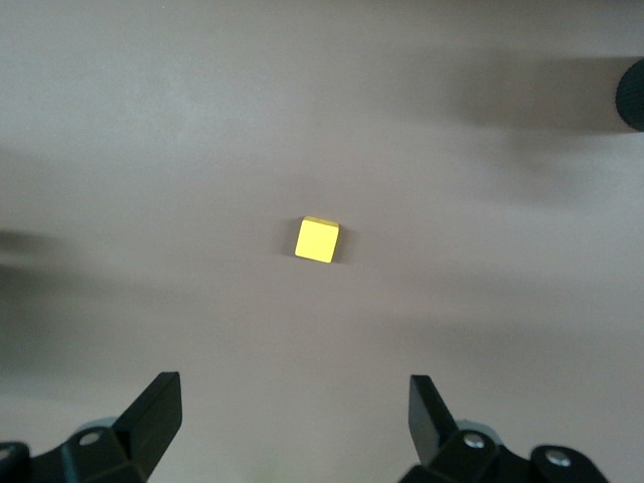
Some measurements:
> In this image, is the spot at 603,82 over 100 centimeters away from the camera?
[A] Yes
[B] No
[B]
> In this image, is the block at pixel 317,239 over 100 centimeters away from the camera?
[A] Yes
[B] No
[B]
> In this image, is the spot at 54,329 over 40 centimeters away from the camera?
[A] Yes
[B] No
[A]
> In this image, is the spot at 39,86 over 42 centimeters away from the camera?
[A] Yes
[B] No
[A]
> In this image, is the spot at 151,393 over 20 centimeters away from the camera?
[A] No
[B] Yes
[A]
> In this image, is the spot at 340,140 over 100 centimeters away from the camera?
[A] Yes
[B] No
[B]
